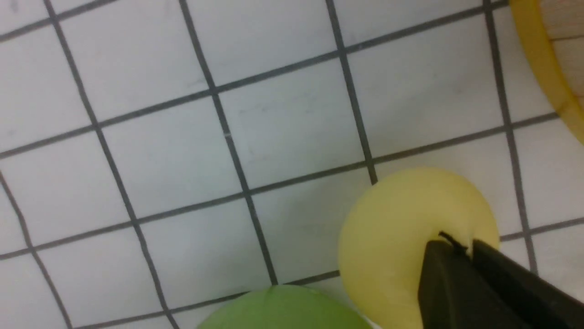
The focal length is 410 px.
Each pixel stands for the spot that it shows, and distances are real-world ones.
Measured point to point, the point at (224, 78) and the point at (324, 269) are 3.3 inches apart.
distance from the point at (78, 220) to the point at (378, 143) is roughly 4.9 inches
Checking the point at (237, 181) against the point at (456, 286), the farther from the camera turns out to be the point at (237, 181).
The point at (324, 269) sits 6.4 inches from the camera.
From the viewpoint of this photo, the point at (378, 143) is 5.9 inches away.
